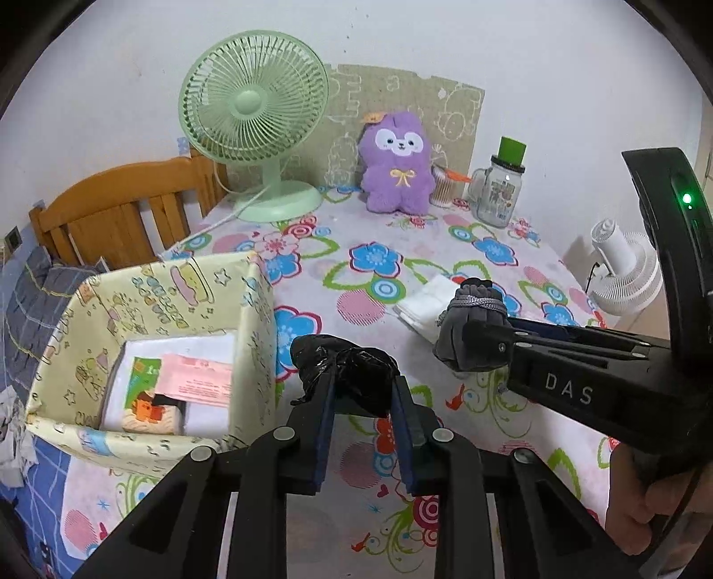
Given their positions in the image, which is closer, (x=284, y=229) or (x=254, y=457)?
(x=254, y=457)

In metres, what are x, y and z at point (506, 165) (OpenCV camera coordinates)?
(0.271, -0.268, 0.399)

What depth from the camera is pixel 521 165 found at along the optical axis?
1.325ft

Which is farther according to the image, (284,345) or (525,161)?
(525,161)

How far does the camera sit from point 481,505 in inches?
1.87

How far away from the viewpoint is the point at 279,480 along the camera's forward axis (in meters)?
0.063

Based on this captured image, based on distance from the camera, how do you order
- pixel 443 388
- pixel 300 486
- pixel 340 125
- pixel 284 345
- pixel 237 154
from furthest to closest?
pixel 340 125 → pixel 237 154 → pixel 284 345 → pixel 443 388 → pixel 300 486

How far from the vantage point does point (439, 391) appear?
233mm

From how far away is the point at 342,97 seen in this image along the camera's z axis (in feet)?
1.403

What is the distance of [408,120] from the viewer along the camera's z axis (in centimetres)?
43.9

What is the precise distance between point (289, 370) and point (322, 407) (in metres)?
0.156

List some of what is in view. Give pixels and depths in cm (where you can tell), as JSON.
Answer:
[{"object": "glass jar mug", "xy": [499, 192]}, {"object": "green fan", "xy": [254, 103], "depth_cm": 25.4}, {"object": "open pale-yellow paper-covered box", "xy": [254, 321], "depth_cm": 15.9}, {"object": "purple plush toy", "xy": [397, 165], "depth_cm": 43.0}, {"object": "crumpled black plastic bag", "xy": [352, 370], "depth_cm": 13.4}]

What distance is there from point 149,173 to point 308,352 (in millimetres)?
652

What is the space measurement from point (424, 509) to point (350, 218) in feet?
1.412

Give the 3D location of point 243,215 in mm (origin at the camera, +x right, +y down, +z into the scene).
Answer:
(-206, -170, 433)

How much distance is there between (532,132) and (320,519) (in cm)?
78.1

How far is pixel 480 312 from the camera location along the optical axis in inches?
6.26

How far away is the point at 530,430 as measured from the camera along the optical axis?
0.203 meters
